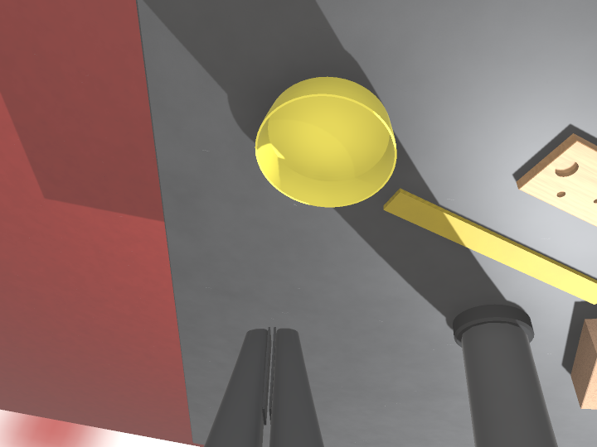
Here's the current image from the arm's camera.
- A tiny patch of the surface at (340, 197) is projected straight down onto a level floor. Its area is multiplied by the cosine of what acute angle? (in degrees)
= 84
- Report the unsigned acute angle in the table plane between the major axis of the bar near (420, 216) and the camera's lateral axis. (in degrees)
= 25
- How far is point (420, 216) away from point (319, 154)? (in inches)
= 5
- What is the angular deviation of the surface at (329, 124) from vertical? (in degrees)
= 90
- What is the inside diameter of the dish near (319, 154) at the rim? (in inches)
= 4
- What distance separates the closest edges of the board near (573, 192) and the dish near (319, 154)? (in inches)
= 4
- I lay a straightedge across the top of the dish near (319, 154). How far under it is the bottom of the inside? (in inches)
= 1
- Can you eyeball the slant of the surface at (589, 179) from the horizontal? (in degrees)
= 0
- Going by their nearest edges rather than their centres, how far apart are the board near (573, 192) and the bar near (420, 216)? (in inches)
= 2
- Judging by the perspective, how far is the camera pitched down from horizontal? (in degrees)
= 42
